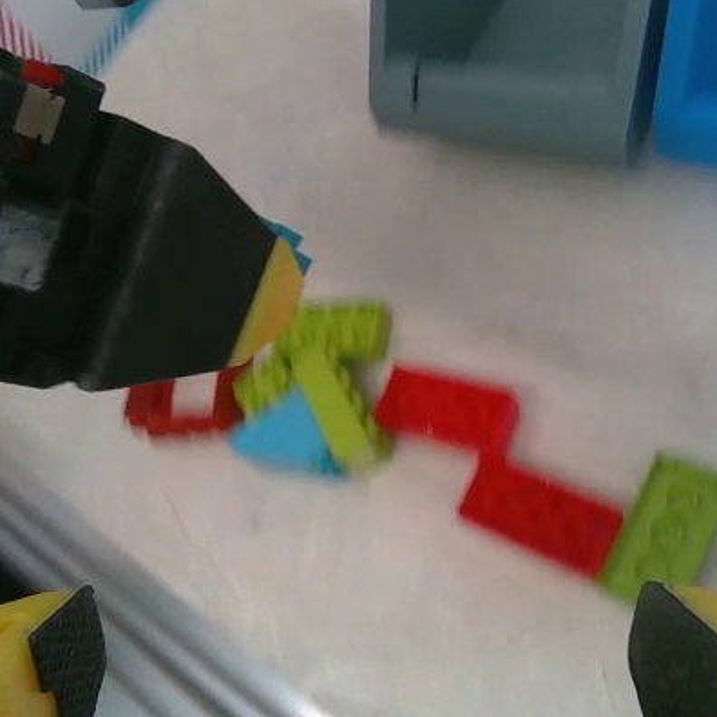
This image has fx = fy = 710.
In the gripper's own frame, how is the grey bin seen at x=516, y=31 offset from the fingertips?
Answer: right 10.1 cm / up 5.9 cm / forward 43.2 cm
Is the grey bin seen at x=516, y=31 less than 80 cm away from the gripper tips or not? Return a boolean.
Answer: true
